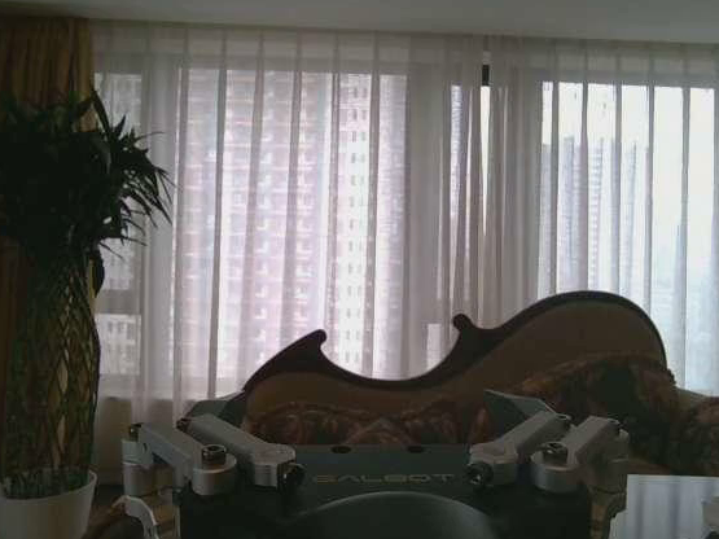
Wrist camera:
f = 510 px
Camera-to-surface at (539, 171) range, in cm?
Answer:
262 cm.
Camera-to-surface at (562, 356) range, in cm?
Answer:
189 cm.
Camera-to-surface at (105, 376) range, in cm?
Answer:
246 cm.
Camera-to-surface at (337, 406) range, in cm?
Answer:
179 cm.
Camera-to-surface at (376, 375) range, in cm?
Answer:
249 cm.
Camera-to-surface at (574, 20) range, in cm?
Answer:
229 cm.
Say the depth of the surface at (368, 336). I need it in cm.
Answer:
250 cm.
